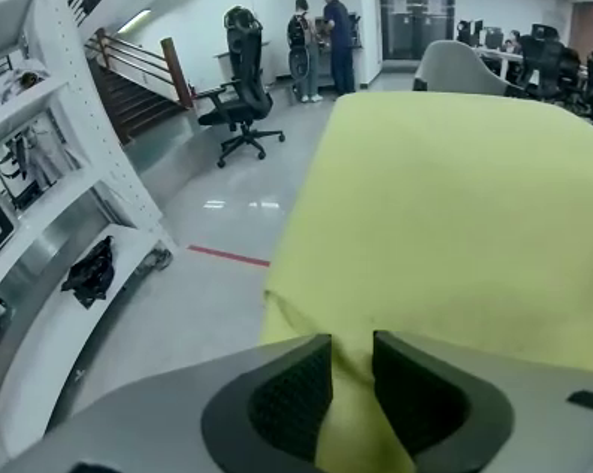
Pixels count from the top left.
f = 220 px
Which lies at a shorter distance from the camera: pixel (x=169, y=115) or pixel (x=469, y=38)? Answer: Pixel (x=469, y=38)
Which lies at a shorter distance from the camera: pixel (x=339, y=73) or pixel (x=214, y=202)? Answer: Pixel (x=214, y=202)
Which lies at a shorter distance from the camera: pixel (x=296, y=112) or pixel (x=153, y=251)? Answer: Pixel (x=153, y=251)
